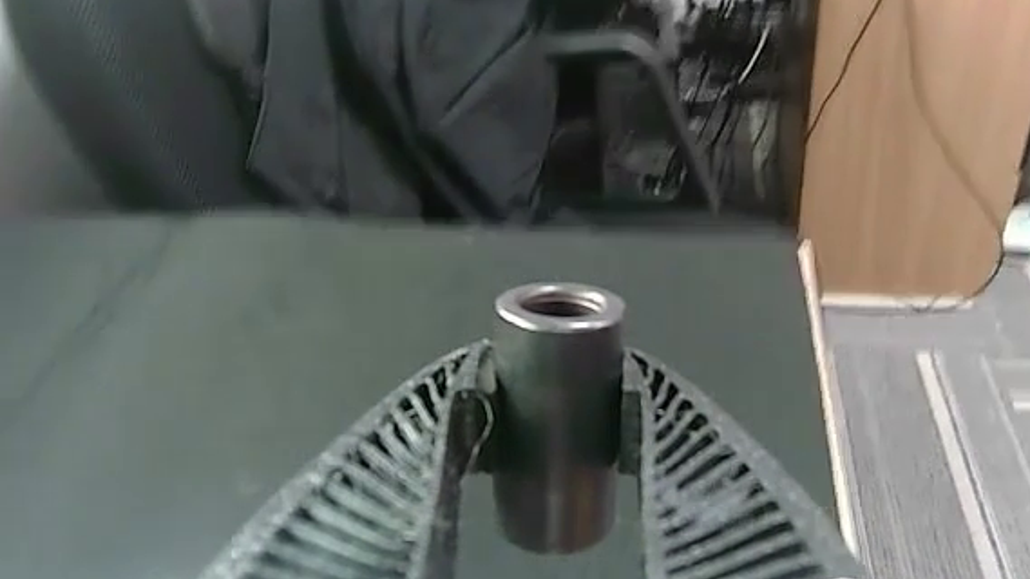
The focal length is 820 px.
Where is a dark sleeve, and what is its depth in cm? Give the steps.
Location: (558, 446)
Edge pixels: (539, 552), (567, 282)
Span in the image = √((567 - 539)² + (552 - 282)²) = 271 px
Actual span ≈ 4.1 cm
Depth = focal length · actual span / span in the image = 820 · 4.1 / 271 = 12.4 cm
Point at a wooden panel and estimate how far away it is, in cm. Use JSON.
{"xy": [942, 49], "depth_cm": 97.9}
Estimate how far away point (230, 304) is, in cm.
35.8
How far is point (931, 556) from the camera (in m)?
0.841
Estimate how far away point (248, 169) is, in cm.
61.4
